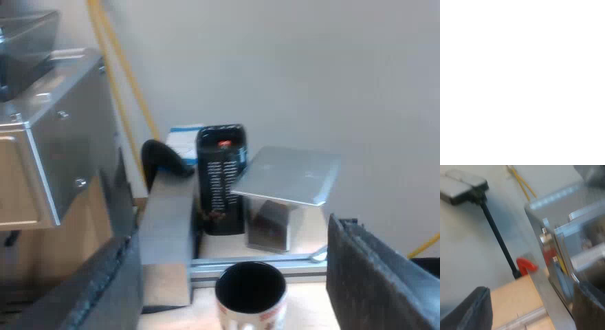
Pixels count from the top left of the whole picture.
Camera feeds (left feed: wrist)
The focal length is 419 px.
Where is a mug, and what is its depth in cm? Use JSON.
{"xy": [251, 295], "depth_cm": 51.5}
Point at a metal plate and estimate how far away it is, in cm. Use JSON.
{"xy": [288, 175], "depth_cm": 64.8}
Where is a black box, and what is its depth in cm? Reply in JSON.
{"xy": [221, 179], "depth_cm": 66.7}
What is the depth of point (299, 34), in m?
0.998
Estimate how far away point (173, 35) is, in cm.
102.0
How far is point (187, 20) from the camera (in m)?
0.999
